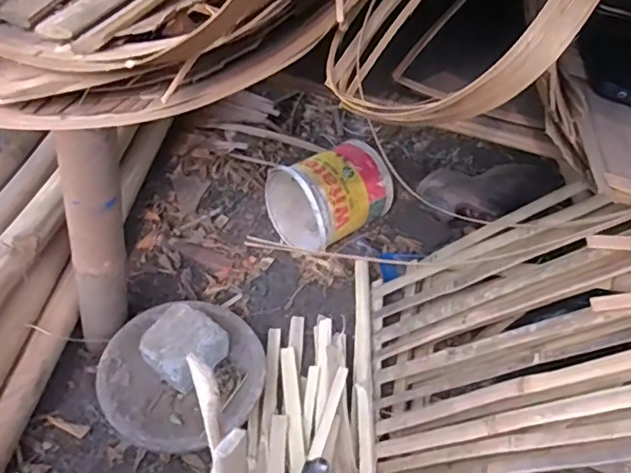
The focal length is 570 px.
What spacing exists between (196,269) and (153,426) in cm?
31.8

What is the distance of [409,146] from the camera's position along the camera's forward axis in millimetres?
1386

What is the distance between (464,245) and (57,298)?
2.283ft

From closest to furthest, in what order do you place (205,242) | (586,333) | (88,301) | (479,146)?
(586,333) < (88,301) < (205,242) < (479,146)

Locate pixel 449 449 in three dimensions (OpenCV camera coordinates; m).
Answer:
(0.178, 0.284, 0.756)

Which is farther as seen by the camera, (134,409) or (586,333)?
(134,409)

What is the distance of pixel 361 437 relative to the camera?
0.864 meters

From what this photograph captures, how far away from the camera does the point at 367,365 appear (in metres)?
0.942

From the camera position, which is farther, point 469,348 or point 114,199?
point 469,348

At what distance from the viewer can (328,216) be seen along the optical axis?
1.013 metres

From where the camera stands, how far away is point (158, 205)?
115.5 cm

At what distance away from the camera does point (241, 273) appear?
42.32 inches

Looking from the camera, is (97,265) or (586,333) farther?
(97,265)

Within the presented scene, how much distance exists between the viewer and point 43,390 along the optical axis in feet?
2.762

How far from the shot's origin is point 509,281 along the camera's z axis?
0.830 metres

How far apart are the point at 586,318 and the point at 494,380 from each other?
0.142 meters

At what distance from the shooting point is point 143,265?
106.8 cm

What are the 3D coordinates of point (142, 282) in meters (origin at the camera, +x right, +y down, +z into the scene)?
(-0.320, 0.085, 1.049)

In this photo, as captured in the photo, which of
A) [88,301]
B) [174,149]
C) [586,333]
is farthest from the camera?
[174,149]

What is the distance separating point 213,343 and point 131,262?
1.024ft

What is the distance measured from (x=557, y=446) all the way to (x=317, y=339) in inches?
17.25

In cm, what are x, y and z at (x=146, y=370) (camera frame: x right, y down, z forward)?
(-26.5, 21.0, 89.1)

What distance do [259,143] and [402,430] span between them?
28.65 inches
